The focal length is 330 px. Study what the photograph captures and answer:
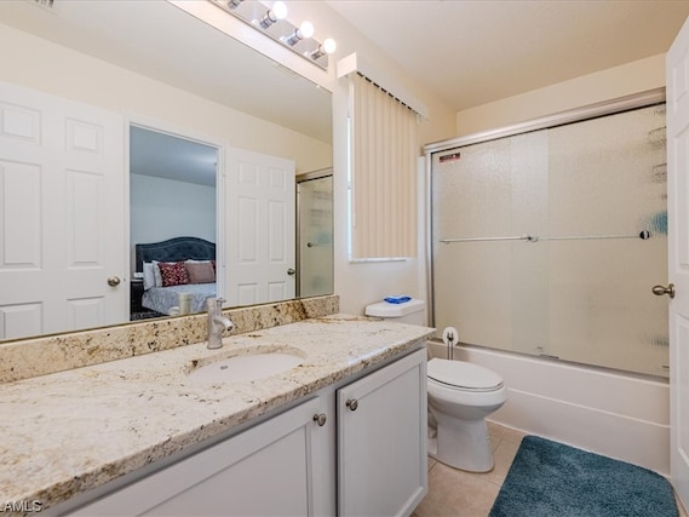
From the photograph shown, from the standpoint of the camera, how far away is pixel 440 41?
198 cm

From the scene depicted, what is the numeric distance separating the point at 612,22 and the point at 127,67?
93.4 inches

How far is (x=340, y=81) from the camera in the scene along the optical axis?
1.72 m

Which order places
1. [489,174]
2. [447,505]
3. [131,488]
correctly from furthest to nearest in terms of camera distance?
1. [489,174]
2. [447,505]
3. [131,488]

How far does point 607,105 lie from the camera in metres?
1.80

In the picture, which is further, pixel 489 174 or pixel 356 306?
pixel 489 174

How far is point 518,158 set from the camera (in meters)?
2.12

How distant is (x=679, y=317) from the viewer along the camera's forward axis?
1334 millimetres

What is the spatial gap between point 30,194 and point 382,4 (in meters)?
1.70

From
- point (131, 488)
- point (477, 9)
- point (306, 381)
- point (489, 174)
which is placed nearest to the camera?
point (131, 488)

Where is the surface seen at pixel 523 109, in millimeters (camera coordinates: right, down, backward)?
(1428, -1185, -2635)

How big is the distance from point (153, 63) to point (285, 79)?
1.83ft

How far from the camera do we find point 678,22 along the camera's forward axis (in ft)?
5.83

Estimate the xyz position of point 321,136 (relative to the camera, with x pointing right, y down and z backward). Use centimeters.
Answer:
(-11, -60, -163)

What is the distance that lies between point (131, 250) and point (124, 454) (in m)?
0.68

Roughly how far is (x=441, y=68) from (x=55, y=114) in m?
2.17

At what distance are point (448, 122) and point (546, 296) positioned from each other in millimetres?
1636

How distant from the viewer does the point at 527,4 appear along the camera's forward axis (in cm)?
168

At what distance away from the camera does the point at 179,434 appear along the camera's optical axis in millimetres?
574

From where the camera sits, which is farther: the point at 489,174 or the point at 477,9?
the point at 489,174

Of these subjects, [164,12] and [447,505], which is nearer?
[164,12]

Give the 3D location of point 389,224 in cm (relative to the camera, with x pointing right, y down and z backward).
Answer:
(27, -20, -198)

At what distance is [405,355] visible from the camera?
1191mm
